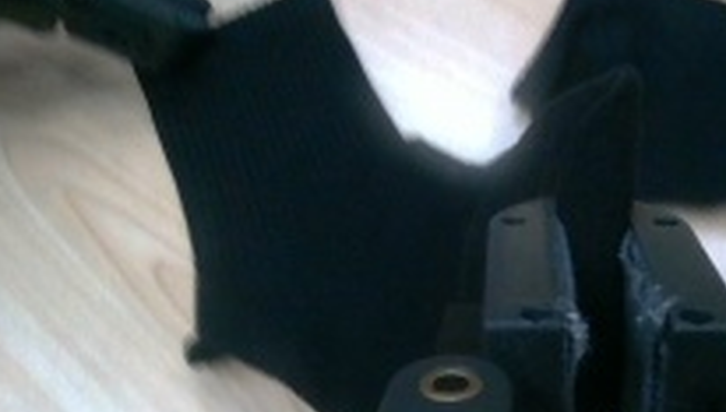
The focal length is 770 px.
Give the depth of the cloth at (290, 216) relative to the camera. The depth of the cloth at (290, 216) is 248 millimeters.
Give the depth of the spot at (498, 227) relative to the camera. The depth of the spot at (498, 227) is 98 millimeters.
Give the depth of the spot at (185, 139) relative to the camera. The depth of the spot at (185, 139) is 278 millimeters.
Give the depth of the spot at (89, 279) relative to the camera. The depth of the spot at (89, 279) is 257 millimeters.
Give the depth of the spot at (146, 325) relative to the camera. The depth of the spot at (146, 325) is 242 millimeters.
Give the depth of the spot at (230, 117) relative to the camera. The depth of the spot at (230, 117) is 276 millimeters.
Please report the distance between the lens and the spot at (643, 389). The image puts the spot at (643, 389) at a depth of 77 millimeters.
